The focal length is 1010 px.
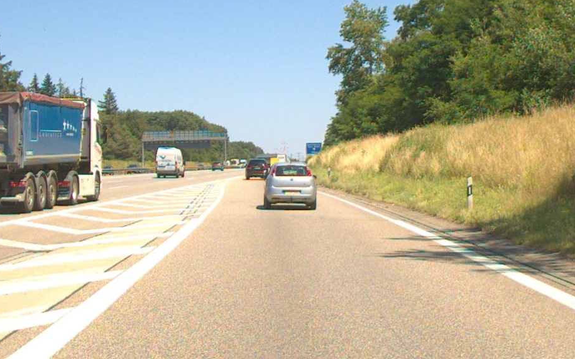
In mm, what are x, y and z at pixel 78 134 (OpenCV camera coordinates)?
(-7640, -1570, 37115)

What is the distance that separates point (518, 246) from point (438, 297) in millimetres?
7346

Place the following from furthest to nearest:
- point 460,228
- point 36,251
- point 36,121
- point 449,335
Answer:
1. point 36,121
2. point 460,228
3. point 36,251
4. point 449,335

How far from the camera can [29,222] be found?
25547 mm

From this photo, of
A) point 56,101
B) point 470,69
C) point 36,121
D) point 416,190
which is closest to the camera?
point 36,121

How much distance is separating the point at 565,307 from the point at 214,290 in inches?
163

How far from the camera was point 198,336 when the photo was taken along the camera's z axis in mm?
9175

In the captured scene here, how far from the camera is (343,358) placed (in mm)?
8086

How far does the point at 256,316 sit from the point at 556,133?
1948 centimetres

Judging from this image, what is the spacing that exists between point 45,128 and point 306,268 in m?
18.2

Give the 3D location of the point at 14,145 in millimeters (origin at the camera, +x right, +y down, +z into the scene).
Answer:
(-7456, -869, 27808)

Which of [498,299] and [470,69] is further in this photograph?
[470,69]

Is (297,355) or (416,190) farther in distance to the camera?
(416,190)

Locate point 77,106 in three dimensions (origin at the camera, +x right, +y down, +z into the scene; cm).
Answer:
(-764, -255, 3707)

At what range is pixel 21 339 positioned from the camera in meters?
9.01

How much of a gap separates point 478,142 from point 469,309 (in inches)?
1093

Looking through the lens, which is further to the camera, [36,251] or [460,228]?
[460,228]

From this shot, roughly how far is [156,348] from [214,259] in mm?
7861

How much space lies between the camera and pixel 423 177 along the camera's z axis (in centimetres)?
4180

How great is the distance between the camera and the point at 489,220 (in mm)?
22713

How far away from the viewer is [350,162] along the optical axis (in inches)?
2681

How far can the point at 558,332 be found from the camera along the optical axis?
30.3 feet

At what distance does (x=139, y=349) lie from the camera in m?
8.46
